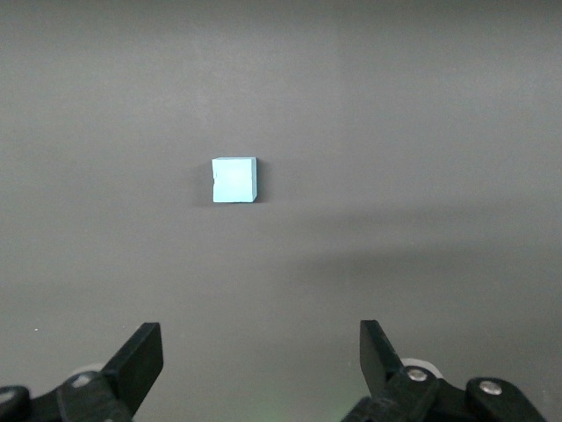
Operator: How wide is the blue block, for grasping purposes?
Robot: 60 mm
Operator: For this image, determine the depth of the blue block.
Robot: 490 mm
